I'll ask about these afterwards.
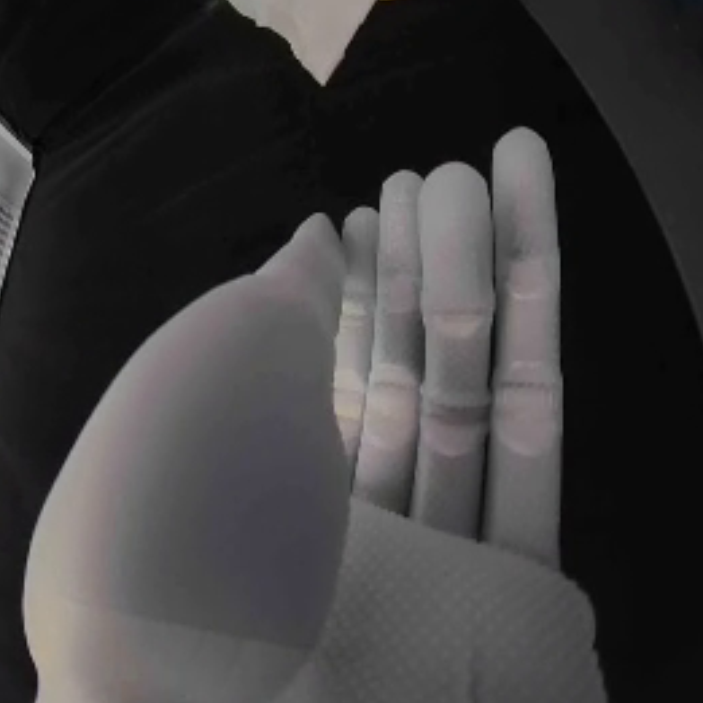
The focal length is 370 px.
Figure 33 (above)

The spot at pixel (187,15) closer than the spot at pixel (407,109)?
No.
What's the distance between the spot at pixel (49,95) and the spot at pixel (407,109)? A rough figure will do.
1304 millimetres.
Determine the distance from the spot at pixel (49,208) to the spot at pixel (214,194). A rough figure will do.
767 millimetres.
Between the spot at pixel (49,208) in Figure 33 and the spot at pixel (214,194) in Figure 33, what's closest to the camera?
The spot at pixel (214,194) in Figure 33.
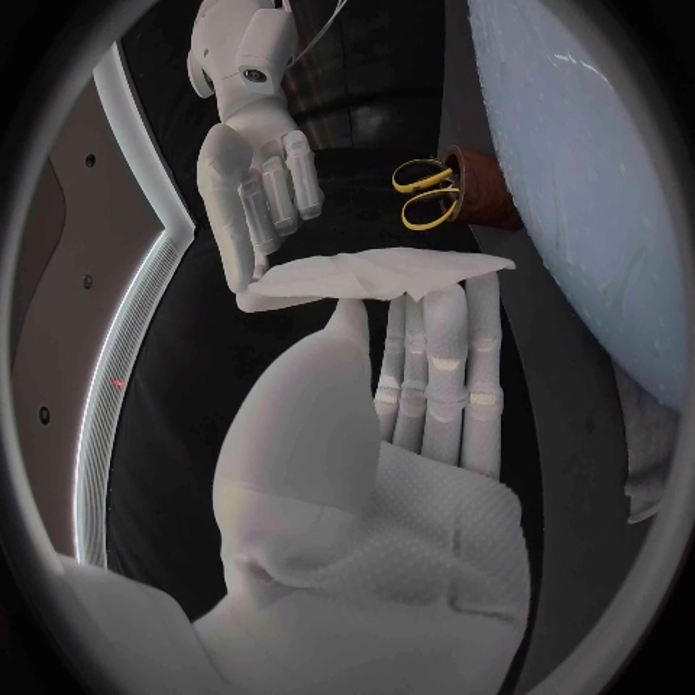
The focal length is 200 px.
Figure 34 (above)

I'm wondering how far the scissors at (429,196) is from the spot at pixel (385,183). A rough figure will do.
890 millimetres.
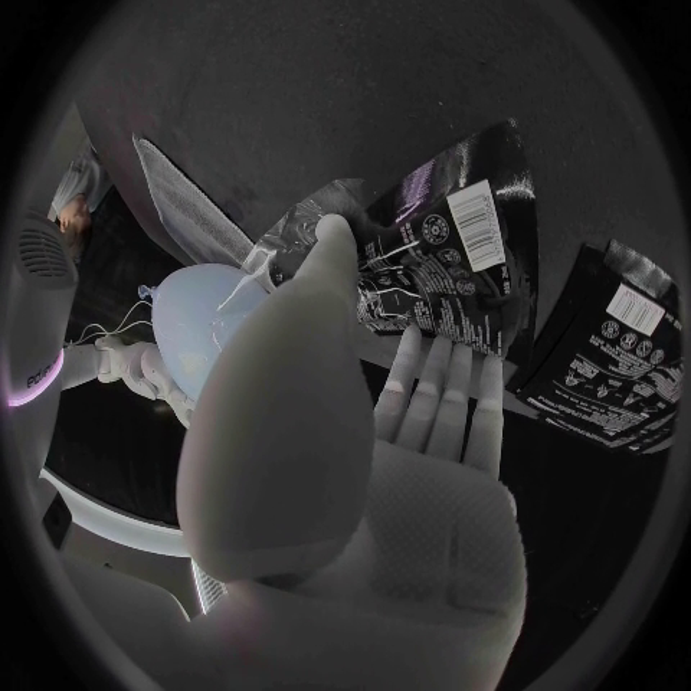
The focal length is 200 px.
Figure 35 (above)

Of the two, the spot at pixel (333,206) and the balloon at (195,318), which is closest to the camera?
The spot at pixel (333,206).
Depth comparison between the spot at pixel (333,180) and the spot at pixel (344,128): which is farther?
The spot at pixel (333,180).
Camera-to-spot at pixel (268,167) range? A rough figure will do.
90 millimetres.
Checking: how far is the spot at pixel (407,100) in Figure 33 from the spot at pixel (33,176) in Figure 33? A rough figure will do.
1460 millimetres.
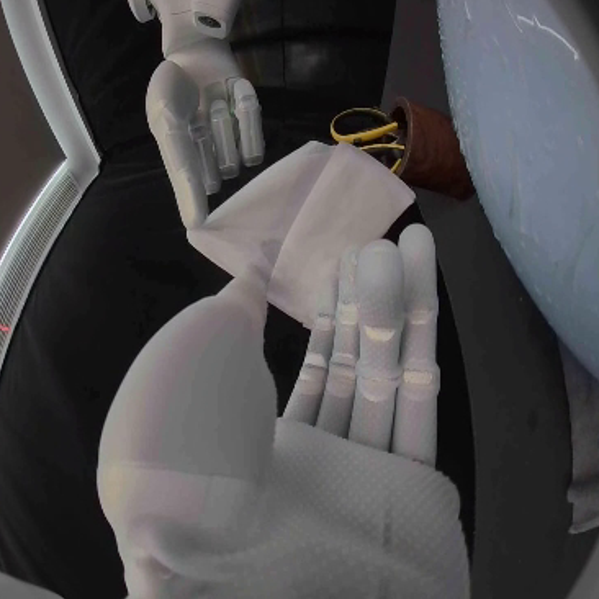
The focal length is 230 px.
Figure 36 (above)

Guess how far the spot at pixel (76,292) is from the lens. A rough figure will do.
616 millimetres.
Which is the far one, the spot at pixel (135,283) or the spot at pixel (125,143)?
The spot at pixel (125,143).
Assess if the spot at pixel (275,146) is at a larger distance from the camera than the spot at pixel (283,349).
Yes.
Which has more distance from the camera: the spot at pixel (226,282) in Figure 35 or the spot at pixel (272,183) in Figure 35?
The spot at pixel (226,282) in Figure 35.
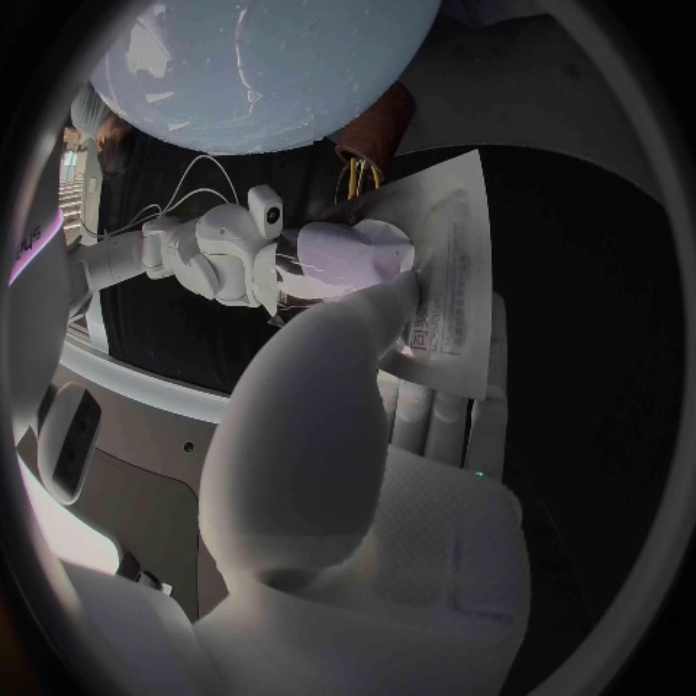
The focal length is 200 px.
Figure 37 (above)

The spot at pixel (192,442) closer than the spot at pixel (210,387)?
Yes.
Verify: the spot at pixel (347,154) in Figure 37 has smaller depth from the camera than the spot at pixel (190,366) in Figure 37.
Yes.
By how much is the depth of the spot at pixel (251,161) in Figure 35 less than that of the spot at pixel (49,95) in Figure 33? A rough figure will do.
813 millimetres.
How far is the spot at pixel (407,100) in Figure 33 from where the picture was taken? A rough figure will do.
693 millimetres.
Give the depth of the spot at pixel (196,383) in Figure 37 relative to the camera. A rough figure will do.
1279 millimetres.
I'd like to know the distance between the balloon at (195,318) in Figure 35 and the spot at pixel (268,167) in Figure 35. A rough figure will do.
169 millimetres.
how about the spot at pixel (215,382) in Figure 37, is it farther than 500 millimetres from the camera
Yes.
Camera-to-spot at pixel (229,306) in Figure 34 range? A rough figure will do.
774 millimetres.
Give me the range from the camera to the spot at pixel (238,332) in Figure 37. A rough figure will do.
1214 millimetres.
